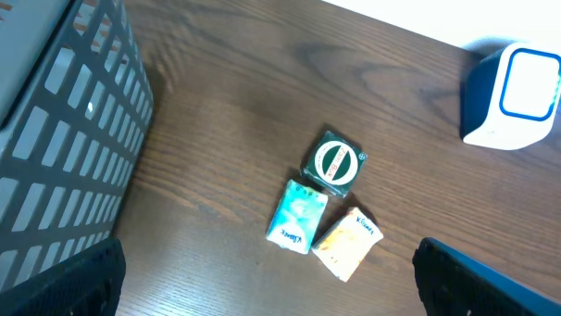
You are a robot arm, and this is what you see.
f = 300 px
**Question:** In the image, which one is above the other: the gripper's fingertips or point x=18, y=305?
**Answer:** In the image, the gripper's fingertips are above point x=18, y=305.

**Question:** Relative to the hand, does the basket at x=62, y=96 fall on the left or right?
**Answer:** Left, I think.

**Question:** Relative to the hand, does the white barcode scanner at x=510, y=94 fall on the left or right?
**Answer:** Right, I think.

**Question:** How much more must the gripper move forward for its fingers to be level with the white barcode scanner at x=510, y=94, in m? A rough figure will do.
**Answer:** Still 0.29 metres.

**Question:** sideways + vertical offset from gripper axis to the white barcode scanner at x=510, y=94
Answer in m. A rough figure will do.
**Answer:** You'd move 0.30 metres right and 0.03 metres down.

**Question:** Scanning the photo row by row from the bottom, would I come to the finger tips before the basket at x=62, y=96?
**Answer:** Yes.

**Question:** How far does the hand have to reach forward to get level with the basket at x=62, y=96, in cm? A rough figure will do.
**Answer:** Around 9 centimetres to go.

